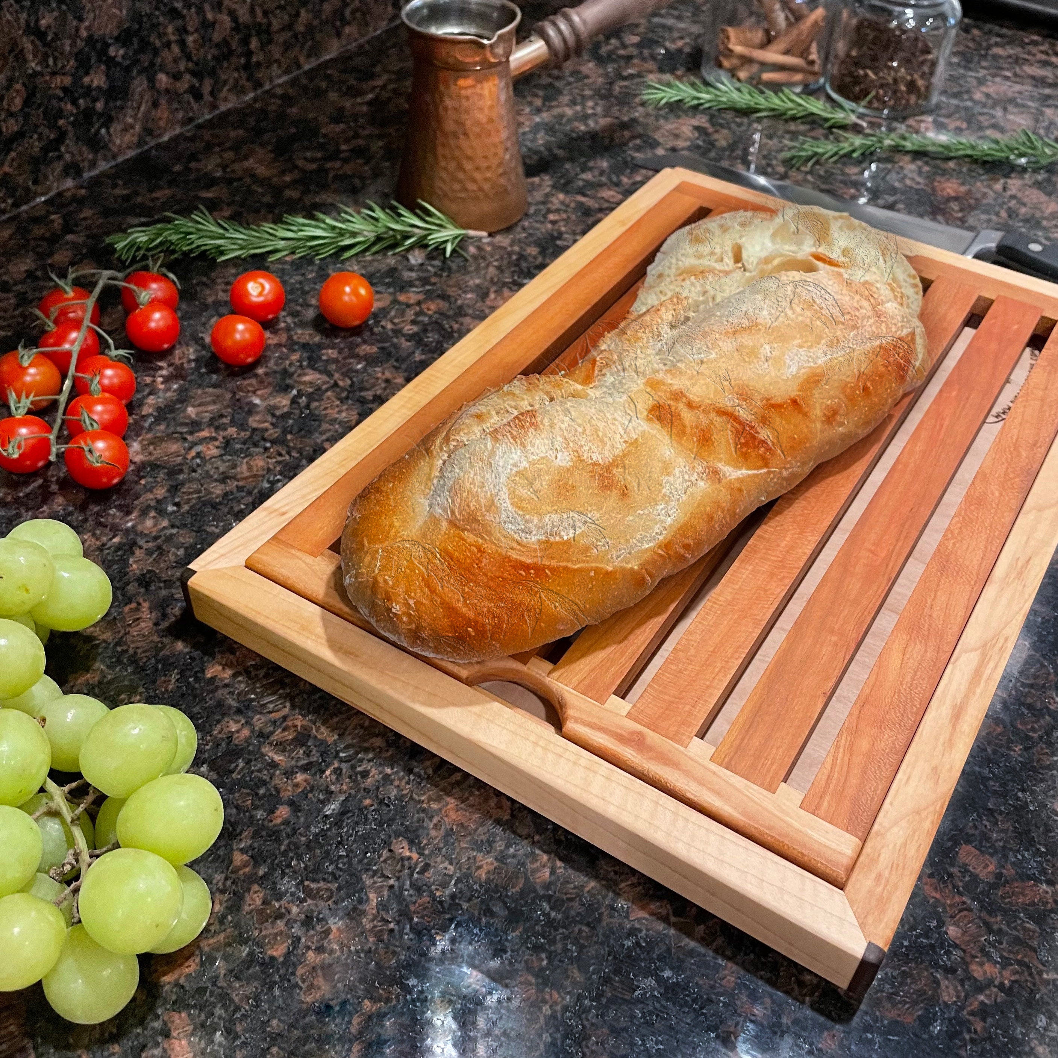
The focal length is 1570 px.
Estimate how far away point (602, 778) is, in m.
0.54
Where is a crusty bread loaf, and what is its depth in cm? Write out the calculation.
Location: (638, 436)
Edges: (367, 618), (905, 262)
Span in pixels = √((905 − 367)² + (618 − 262)²) = 645 px
Physical span ≈ 24.0 cm
Depth = focal length × physical span ÷ span in pixels = 1570 × 24.0 ÷ 645 = 58.4 cm
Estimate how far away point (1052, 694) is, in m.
0.58
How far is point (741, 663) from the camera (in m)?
0.57
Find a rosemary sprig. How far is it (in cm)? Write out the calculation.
Location: (294, 234)
Edges: (107, 240), (475, 234)
Span in pixels = √((475 − 107)² + (240 − 234)²) = 368 px
Physical span ≈ 17.9 cm
Depth = focal length × physical span ÷ span in pixels = 1570 × 17.9 ÷ 368 = 76.4 cm
